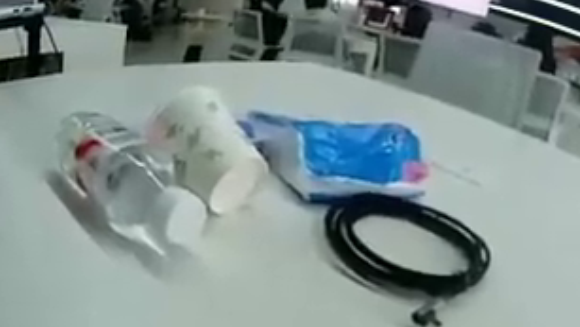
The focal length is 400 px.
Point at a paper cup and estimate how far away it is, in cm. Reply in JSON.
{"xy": [210, 148], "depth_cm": 27.7}
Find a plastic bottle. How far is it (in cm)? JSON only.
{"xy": [118, 182], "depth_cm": 25.0}
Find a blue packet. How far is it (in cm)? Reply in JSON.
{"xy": [346, 154], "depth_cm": 36.2}
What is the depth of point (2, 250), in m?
0.228
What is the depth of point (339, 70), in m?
1.172
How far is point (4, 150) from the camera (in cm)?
36.0
